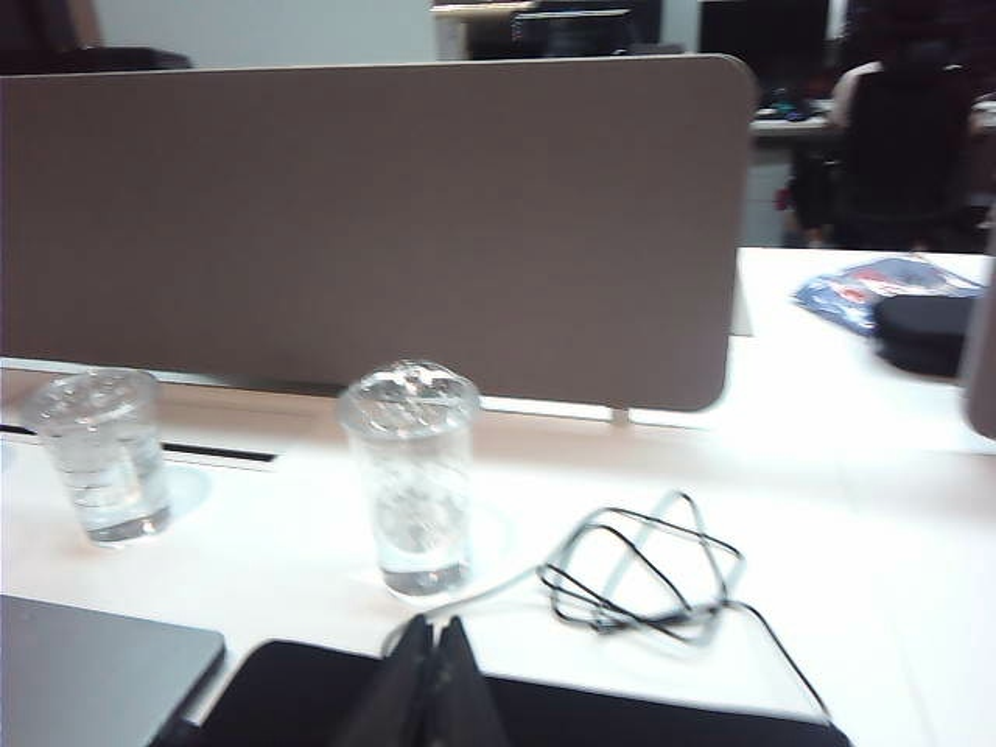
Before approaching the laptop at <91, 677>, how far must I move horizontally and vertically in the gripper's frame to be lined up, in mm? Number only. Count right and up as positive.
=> (-244, -297)
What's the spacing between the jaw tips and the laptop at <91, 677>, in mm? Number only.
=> 433
